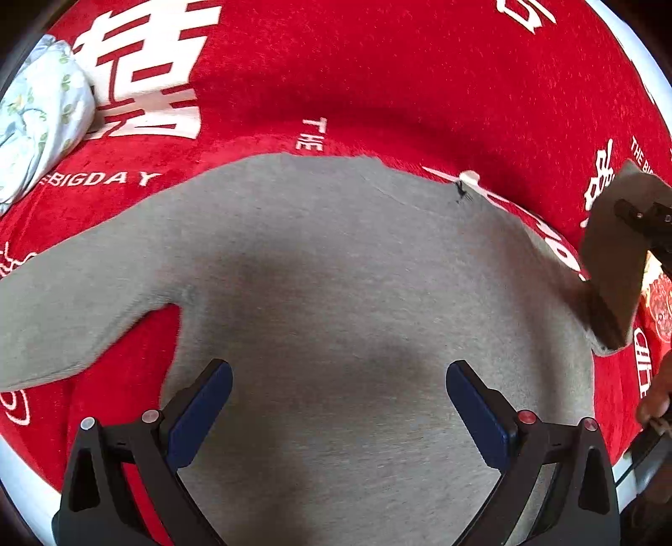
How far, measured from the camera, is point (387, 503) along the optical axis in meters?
0.11

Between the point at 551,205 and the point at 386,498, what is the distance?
0.50m

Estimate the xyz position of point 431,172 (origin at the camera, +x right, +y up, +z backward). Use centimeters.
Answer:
(13.5, 16.4, -33.4)

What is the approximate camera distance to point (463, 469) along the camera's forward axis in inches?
5.02

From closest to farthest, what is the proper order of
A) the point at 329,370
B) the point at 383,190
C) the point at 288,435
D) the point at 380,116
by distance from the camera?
the point at 288,435, the point at 329,370, the point at 383,190, the point at 380,116

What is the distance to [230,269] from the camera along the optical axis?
160 millimetres

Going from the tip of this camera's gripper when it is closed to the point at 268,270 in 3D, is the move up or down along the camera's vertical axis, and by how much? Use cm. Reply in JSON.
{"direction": "up", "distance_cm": 4.5}

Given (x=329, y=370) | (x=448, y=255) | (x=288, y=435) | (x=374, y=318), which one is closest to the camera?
(x=288, y=435)

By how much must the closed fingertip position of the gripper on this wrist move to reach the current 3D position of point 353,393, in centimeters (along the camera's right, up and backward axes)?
(0.9, -2.6, -0.8)

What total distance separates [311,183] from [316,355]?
16.1cm

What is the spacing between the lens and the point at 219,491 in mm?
96

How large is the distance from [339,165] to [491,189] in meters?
0.28

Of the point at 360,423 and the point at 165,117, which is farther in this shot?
the point at 165,117

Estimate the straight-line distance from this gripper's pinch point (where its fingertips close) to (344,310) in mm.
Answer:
40

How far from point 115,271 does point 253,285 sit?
0.12 m

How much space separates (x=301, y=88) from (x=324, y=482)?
0.38 metres

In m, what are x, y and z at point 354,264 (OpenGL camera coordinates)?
(0.012, 0.016, -0.188)

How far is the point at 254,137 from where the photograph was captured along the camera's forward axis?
30.5cm

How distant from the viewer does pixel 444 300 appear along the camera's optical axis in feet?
0.62

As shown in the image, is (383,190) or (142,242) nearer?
(142,242)

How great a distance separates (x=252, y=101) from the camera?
0.878 ft

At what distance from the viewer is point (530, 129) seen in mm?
246

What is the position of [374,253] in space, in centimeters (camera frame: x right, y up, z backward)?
(2.8, 2.5, -19.9)

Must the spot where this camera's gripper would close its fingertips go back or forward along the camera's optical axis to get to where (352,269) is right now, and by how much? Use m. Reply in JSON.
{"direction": "forward", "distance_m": 0.055}

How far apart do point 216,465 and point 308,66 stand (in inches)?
14.90

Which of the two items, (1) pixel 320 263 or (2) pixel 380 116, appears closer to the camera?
(1) pixel 320 263

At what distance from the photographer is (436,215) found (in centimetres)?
25.4
